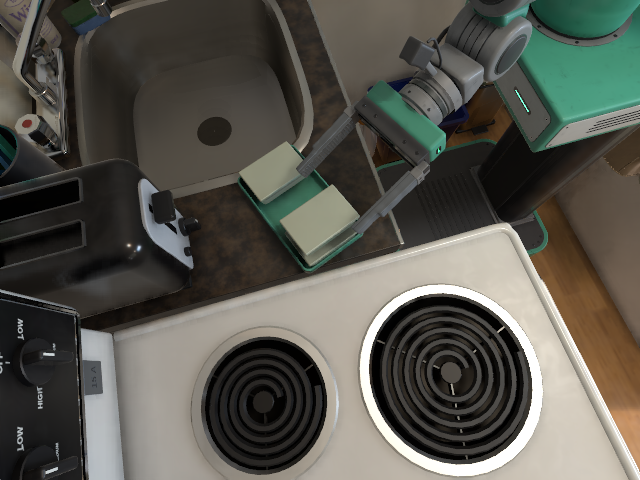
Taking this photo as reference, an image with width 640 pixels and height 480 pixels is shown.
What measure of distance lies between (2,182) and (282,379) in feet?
1.442

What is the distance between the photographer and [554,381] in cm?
47.7

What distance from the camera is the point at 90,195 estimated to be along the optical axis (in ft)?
1.331

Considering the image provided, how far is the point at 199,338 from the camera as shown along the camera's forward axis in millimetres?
512

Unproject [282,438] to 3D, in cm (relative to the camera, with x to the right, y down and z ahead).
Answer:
(-5.0, 26.3, 48.4)

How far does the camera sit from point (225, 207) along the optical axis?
0.592 m

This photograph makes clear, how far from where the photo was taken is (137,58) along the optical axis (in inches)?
33.18

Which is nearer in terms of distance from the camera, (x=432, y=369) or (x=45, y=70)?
(x=432, y=369)

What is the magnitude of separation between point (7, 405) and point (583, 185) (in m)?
1.696

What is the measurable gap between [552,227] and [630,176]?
1.168ft

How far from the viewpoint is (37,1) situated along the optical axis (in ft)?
1.700

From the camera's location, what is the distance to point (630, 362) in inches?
52.12

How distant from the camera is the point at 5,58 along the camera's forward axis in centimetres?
66.7

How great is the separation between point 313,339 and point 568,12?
579 mm

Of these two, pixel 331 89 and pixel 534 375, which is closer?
pixel 534 375

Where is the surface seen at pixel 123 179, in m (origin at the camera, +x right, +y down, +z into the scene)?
(-0.224, -0.069, 0.417)

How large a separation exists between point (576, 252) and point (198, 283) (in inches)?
59.90

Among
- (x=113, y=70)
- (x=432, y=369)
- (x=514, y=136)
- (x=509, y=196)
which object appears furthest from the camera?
(x=509, y=196)

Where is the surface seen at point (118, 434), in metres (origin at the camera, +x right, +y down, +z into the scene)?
(-0.257, 0.248, 0.466)

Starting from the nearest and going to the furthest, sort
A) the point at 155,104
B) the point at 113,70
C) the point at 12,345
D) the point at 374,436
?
the point at 12,345 → the point at 374,436 → the point at 113,70 → the point at 155,104

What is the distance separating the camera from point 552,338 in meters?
0.496

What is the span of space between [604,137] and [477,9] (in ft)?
1.952

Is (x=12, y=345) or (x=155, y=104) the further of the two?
(x=155, y=104)
